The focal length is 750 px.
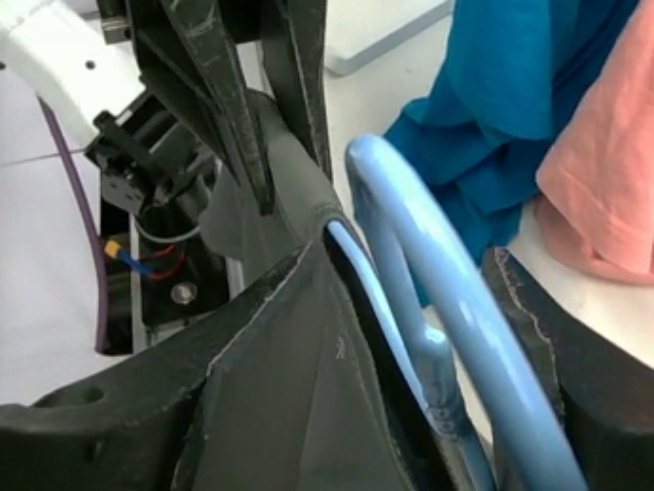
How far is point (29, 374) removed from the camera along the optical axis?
610 millimetres

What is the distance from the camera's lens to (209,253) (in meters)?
0.64

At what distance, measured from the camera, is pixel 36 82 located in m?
0.53

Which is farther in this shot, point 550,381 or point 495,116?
point 495,116

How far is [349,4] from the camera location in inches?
31.60

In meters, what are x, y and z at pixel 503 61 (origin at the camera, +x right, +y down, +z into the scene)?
(0.103, -0.108, 0.420)

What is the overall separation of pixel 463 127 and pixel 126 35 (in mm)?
365

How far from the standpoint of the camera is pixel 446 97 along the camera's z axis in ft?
1.82

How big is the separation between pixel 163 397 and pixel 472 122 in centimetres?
53.8

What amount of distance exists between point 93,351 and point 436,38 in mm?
441

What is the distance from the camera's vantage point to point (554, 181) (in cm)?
43.5

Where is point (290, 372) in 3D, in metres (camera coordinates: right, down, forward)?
(-0.005, 0.019, 0.117)

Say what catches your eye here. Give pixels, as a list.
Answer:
- light-blue hanger [472, 359]

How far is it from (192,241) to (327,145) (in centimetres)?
39.4

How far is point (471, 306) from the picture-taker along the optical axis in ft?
0.30

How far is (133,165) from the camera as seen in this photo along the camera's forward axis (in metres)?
0.54

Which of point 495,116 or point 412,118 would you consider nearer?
point 495,116
